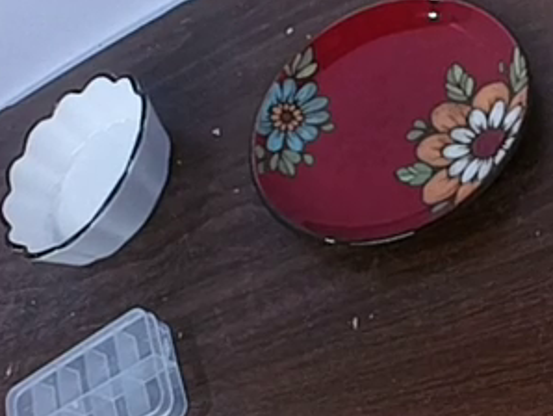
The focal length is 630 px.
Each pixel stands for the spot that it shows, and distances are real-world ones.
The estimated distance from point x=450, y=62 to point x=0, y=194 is 0.401 m.
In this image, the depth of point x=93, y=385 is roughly 0.337 m.
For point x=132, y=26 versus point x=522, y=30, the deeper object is point x=132, y=26.
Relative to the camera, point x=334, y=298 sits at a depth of 0.308 m.
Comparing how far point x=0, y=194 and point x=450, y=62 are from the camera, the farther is point x=0, y=194.
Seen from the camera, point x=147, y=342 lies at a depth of 0.329 m.
